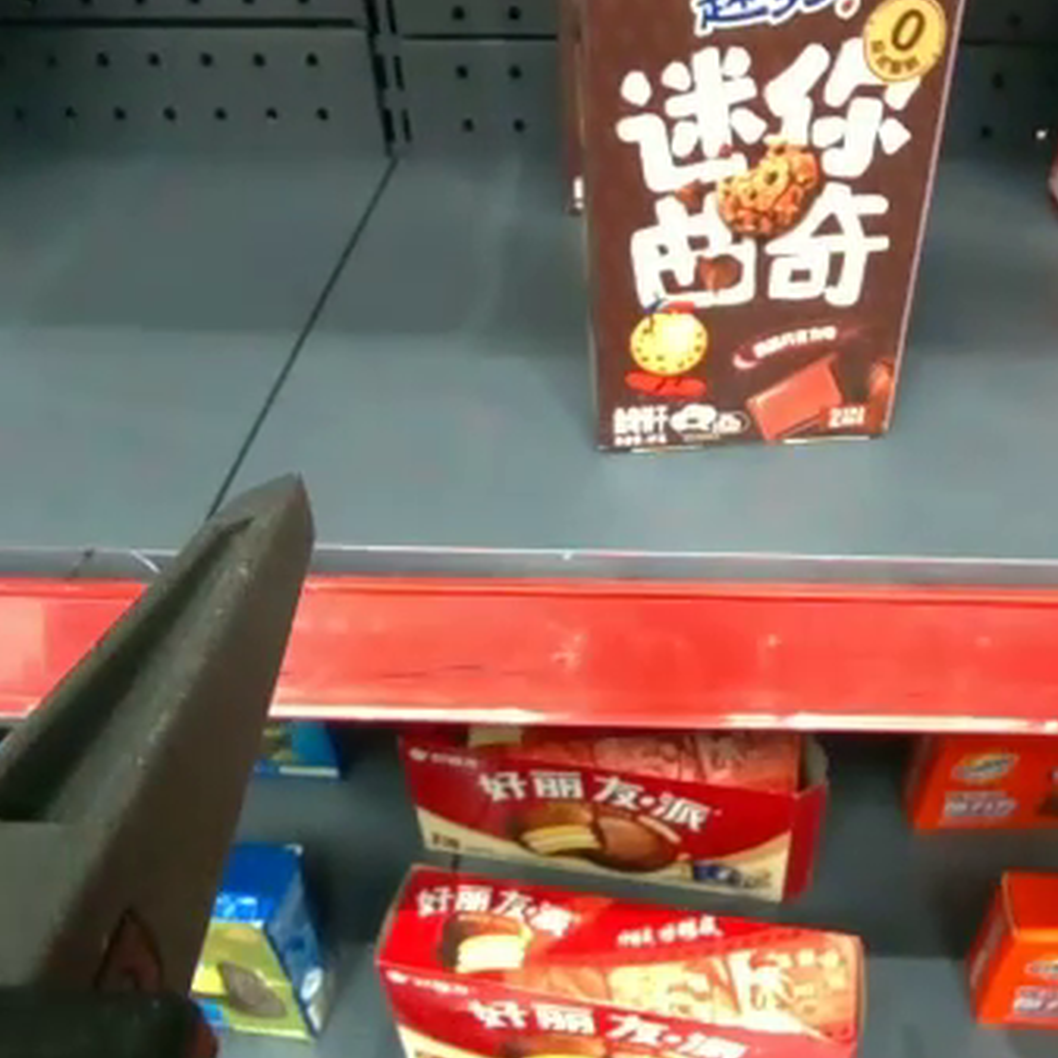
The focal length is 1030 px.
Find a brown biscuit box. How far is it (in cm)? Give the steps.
Location: (758, 89)
Edges: (588, 215), (924, 215)
Size in the image = 924 - 588 = 336 px
Physical size ≈ 8.8 cm
Depth = focal length · physical size / size in the image = 1030 · 8.8 / 336 = 27.0 cm
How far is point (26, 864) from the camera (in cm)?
7.0
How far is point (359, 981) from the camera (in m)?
0.59
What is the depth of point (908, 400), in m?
0.33
